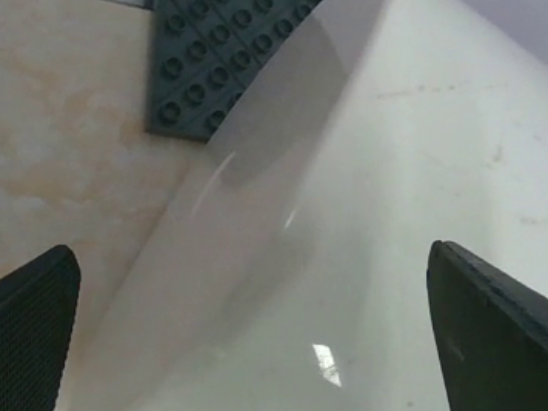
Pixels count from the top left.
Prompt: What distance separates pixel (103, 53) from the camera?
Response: About 422 millimetres from the camera.

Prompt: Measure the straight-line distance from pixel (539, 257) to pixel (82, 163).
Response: About 283 millimetres, straight-line.

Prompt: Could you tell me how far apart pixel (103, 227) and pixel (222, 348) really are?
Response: Around 239 millimetres.

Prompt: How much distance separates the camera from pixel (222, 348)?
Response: 176 millimetres, roughly.

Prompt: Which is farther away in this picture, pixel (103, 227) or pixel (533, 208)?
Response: Pixel (103, 227) lies farther out.

